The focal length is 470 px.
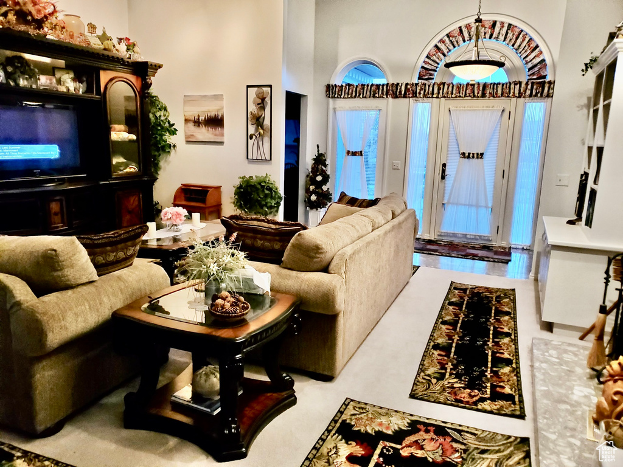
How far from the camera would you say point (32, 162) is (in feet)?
16.8

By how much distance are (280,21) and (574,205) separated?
4.28 meters

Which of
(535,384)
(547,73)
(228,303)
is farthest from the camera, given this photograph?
(547,73)

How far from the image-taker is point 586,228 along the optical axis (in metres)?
4.00

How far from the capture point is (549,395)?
2.65 metres

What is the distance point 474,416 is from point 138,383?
2.01 metres

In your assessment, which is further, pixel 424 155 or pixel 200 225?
pixel 424 155

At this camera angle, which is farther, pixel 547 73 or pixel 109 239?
pixel 547 73

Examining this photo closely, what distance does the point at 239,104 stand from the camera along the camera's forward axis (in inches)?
260

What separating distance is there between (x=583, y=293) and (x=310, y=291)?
229cm

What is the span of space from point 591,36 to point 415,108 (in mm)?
2673

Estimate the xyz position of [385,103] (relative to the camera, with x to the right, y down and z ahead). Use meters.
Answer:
(1.15, -2.04, 7.29)

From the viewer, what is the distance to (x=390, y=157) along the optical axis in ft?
24.3

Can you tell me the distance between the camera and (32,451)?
224 cm

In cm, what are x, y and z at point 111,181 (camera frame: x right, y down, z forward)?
(-250, -65, 583)

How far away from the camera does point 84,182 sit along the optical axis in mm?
5551

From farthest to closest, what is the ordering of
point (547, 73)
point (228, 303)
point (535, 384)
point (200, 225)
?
point (547, 73) > point (200, 225) > point (535, 384) > point (228, 303)

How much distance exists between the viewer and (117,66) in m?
5.84

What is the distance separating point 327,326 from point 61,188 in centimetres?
384

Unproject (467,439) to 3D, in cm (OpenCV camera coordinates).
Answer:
(81, 107, 241)

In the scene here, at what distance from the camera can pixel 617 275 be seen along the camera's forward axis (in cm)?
268

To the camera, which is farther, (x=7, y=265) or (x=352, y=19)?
(x=352, y=19)

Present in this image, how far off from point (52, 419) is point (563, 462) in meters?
2.46
